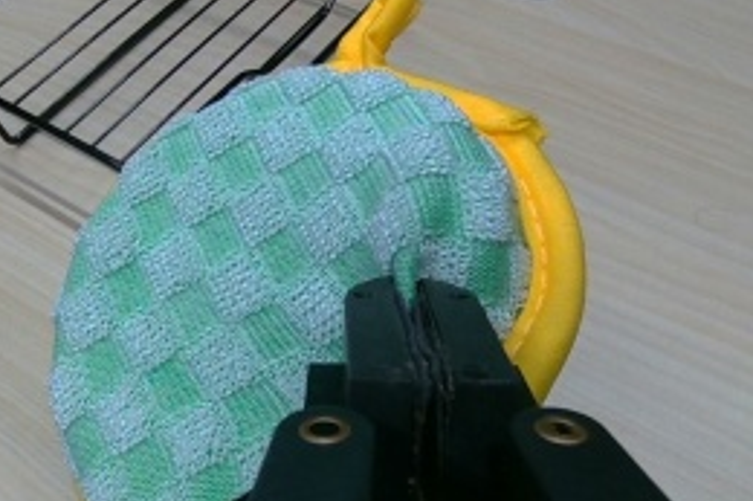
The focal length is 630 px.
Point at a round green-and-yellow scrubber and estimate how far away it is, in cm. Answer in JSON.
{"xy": [351, 175], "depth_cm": 12.3}
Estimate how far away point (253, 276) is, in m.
0.126
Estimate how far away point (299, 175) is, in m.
0.129
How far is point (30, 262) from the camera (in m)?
0.297
